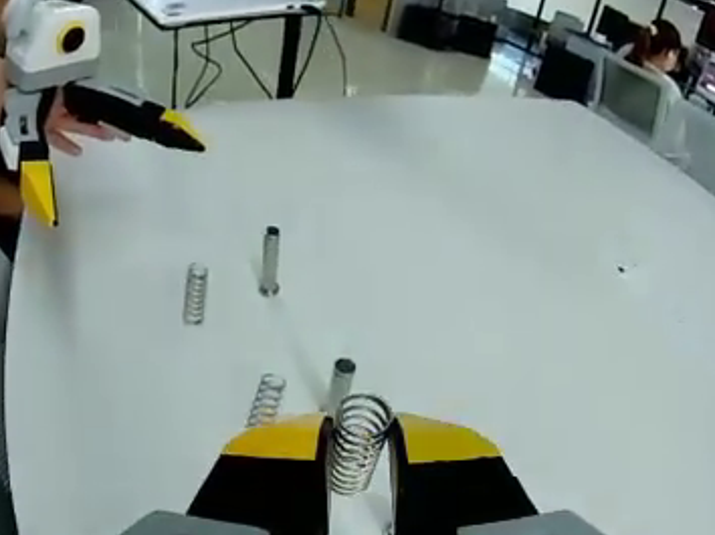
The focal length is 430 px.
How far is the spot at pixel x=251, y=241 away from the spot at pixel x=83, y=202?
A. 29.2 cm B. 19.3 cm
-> B.
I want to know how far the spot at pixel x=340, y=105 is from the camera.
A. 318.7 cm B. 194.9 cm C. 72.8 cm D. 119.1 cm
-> C.
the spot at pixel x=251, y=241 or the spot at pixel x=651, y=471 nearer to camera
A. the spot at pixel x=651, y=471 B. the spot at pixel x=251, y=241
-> A.
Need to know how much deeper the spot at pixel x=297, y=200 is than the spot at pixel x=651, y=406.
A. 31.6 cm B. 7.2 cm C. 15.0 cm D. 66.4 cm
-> C.
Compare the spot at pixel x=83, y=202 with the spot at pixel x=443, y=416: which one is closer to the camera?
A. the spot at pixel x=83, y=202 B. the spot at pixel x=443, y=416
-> B.
